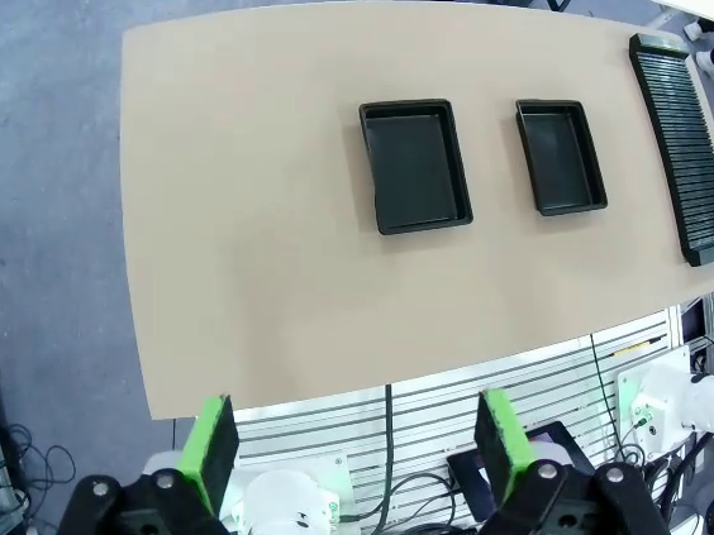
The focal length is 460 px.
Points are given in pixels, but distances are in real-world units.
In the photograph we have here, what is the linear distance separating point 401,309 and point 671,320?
0.71 meters

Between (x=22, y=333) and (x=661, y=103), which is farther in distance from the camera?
(x=22, y=333)

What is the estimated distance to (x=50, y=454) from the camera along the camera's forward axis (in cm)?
127.9

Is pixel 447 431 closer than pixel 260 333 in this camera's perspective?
No

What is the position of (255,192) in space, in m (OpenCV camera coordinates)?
(-0.140, -0.102, 0.608)

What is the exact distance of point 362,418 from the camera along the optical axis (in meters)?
0.74

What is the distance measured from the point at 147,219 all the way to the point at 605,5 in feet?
7.88

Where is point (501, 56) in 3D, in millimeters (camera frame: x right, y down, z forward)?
(247, -359, 691)

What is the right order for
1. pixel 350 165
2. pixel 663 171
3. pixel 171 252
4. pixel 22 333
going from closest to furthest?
pixel 171 252 → pixel 350 165 → pixel 663 171 → pixel 22 333

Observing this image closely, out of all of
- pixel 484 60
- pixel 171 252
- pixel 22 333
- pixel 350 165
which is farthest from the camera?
pixel 22 333

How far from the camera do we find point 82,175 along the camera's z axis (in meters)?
1.36

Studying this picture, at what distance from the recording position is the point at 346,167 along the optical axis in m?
0.63

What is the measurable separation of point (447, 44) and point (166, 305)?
1.934ft

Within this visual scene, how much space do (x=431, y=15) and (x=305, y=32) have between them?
21.5 centimetres

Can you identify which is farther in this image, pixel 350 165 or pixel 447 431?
pixel 447 431

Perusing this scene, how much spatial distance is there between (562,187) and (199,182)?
22.24 inches

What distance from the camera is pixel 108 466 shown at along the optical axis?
51.95 inches

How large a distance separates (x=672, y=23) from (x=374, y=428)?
2885 millimetres

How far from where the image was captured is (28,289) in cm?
130.6

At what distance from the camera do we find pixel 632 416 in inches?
32.23

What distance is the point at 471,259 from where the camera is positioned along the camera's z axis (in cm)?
65.4

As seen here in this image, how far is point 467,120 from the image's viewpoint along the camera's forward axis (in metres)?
0.67

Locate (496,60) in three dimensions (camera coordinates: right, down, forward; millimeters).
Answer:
(236, -350, 689)
